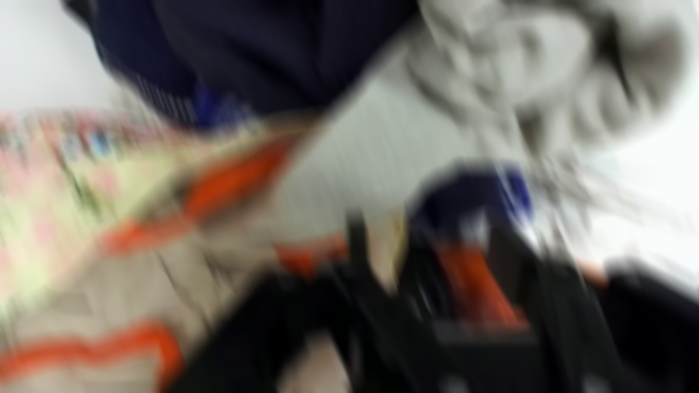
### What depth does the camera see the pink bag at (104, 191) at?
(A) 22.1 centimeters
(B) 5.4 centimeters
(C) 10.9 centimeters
(A)

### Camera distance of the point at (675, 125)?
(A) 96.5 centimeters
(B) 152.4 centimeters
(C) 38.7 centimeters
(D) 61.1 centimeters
(C)

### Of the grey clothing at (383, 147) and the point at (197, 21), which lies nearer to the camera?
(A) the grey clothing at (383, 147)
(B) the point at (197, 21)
(A)

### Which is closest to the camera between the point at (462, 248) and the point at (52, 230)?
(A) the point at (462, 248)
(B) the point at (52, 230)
(B)

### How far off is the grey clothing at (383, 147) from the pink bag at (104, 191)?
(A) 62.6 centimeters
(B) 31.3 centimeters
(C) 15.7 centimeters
(C)

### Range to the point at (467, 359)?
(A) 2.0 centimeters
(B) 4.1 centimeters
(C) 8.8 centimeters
(C)

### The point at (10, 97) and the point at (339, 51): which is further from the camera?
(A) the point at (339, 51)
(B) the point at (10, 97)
(B)

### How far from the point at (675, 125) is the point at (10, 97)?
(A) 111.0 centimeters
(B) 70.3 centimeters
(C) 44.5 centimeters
(B)

